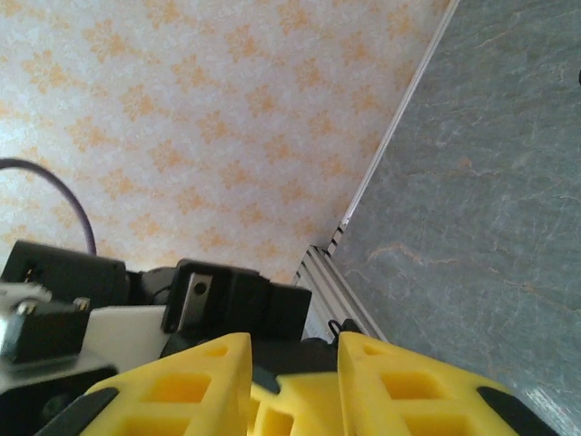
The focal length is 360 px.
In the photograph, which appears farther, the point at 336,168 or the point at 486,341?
the point at 336,168

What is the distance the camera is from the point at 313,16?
1.894ft

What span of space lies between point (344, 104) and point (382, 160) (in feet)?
0.431

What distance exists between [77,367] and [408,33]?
705 mm

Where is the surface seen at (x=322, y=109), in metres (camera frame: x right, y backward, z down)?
(0.053, -0.657, -0.196)

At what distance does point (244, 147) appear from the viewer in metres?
0.644

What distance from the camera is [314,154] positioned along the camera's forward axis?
69.6cm

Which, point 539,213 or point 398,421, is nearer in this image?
point 398,421

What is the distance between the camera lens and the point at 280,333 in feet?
0.568

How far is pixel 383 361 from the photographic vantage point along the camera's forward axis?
7.3 cm

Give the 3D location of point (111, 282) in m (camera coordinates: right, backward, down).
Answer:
(-0.103, -0.198, 0.038)

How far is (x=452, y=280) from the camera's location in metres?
0.456

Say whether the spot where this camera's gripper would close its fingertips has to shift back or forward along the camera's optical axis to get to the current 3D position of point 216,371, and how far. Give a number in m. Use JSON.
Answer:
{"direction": "back", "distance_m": 0.023}

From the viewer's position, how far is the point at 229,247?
28.76 inches

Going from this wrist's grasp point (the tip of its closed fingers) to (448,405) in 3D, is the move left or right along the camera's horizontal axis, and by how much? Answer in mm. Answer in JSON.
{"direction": "right", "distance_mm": 25}

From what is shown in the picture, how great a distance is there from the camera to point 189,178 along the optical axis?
0.637m

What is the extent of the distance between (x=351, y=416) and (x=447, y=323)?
426 millimetres

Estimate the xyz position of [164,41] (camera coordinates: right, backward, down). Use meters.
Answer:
(-0.193, -0.526, -0.260)

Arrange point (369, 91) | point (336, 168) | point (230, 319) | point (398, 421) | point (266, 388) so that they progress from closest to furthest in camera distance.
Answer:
point (398, 421)
point (266, 388)
point (230, 319)
point (369, 91)
point (336, 168)

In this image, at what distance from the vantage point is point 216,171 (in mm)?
647

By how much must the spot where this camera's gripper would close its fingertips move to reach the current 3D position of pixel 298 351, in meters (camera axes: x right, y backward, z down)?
(0.001, -0.053, 0.021)

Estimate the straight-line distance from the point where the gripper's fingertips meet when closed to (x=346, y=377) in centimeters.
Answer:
1.7

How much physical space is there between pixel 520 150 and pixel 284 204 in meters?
0.428

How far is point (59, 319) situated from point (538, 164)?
0.453 m

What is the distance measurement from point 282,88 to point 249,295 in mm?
518

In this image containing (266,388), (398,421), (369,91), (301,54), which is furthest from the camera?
(369,91)

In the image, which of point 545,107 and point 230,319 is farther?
point 545,107
